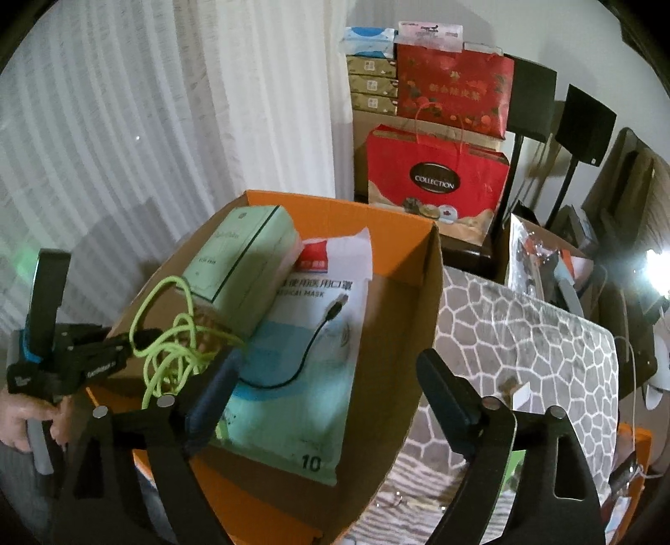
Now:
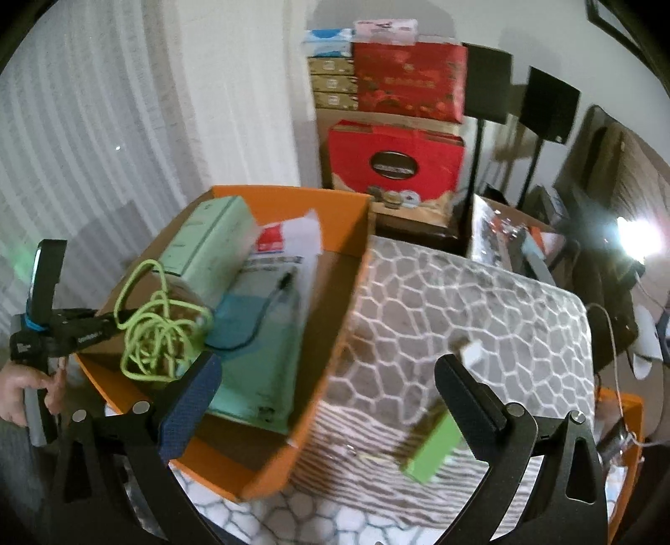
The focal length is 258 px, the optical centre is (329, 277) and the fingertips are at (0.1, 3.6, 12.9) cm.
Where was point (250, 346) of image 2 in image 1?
[293, 384]
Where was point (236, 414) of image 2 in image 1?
[279, 461]
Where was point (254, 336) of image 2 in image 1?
[297, 373]
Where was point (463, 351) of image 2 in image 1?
[513, 393]
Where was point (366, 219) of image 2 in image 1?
[429, 247]
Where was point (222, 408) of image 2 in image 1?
[262, 453]
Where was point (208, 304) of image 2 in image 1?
[242, 332]
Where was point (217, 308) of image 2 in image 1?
[252, 337]
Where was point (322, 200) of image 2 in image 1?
[377, 219]
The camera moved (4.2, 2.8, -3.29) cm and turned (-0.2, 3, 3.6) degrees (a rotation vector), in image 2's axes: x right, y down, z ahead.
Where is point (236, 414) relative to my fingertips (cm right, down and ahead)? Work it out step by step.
In image 1: (279, 461)
Lens distortion: too large to triangulate
Estimated depth: about 20.1 cm
Right of the camera: about -8.5 cm
Down from the camera: about 12.5 cm
Offset = (right, down, depth) - fingertips = (-8.5, 12.5, 20.1) - (0.1, 3.6, 12.9) = (-8.6, 8.9, 7.2) cm
Is that point where the fingertips would close? no
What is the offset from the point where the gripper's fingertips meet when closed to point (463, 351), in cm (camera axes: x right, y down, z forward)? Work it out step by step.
In image 1: (513, 393)
Lens distortion: too large to triangulate
Estimated depth: about 22.3 cm
Right of the camera: about 13.4 cm
Down from the camera: about 7.3 cm
Offset = (right, down, depth) - fingertips = (13.4, 7.3, 22.3) - (0.1, 3.6, 12.9) = (13.3, 3.7, 9.4) cm
Is that point where the fingertips would close? no
